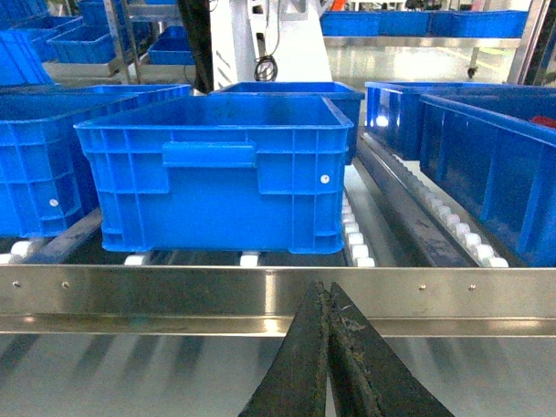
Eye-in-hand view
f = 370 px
<question>How far back is the spot at <9, 125> relative to the spot at <344, 319>, as seen by the camera (millimeters)? Leave out the unit.</question>
<answer>381</answer>
<question>How far back is the spot at <38, 171> relative to the spot at <543, 280>, as seen by the camera (millimeters)? Leave out the unit.</question>
<answer>88</answer>
<question>Determine the distance from the spot at <141, 156> to the spot at <553, 209>. (in millimeters) Leave out the unit.</question>
<answer>481</answer>
